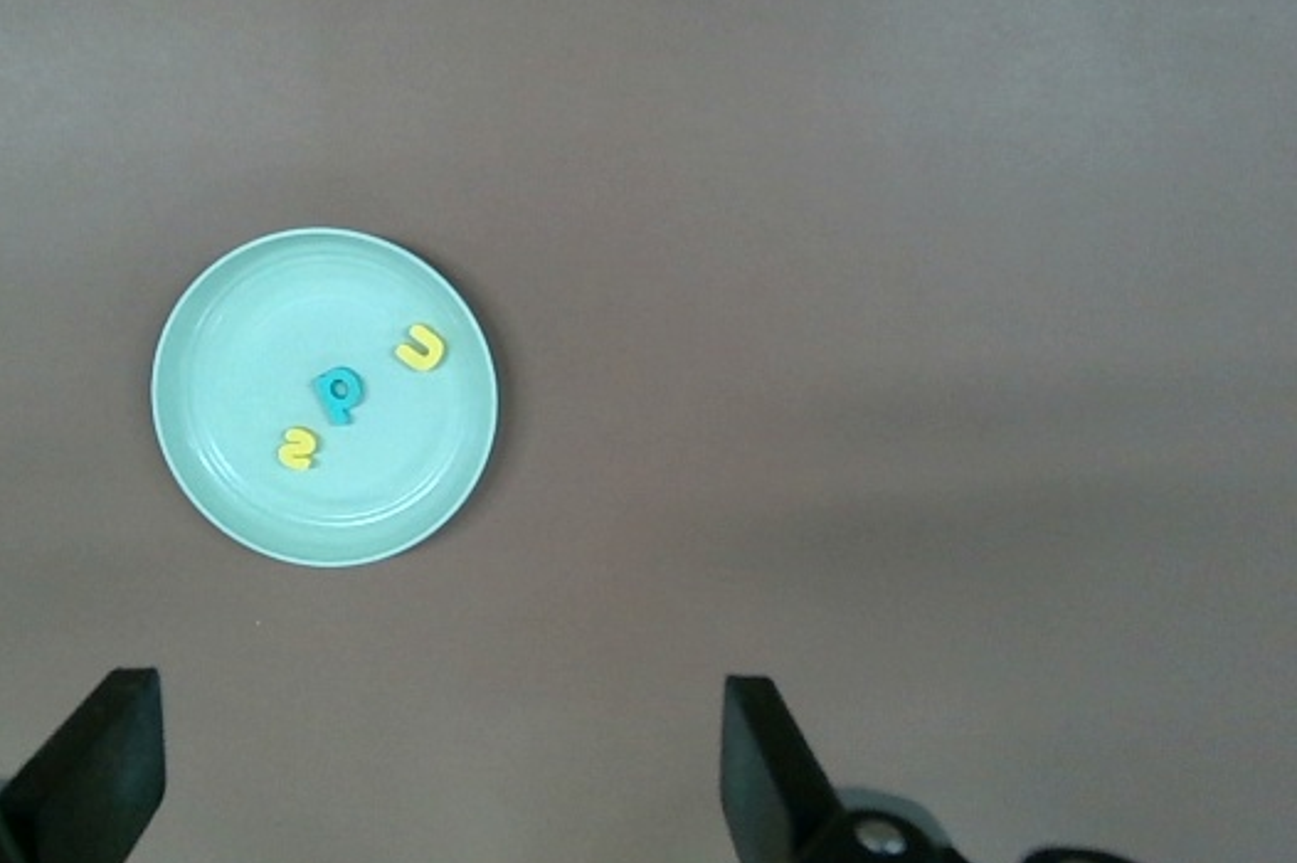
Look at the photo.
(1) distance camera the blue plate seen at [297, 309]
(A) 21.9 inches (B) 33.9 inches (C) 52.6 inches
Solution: (A) 21.9 inches
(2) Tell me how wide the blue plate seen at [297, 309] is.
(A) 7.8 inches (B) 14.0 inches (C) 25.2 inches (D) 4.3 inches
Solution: (A) 7.8 inches
